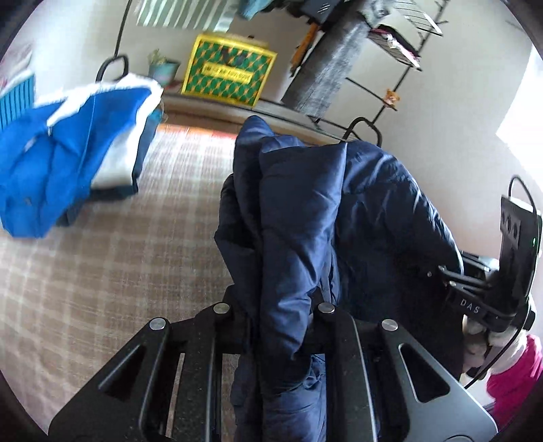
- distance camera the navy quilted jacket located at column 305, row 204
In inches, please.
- Roughly 3.1 inches from the viewpoint.
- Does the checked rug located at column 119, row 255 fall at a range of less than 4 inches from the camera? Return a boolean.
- False
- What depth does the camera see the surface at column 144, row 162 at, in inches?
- Its depth is about 11.8 inches.
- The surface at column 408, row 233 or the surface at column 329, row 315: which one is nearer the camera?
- Going with the surface at column 329, row 315.
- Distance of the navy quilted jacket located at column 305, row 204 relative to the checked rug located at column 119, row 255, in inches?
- About 9.1 inches apart.
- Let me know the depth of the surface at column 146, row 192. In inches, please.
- About 10.5 inches from the camera.
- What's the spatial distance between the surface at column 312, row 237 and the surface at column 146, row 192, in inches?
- Around 10.9 inches, point to point.
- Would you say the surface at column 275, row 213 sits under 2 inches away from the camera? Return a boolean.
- False
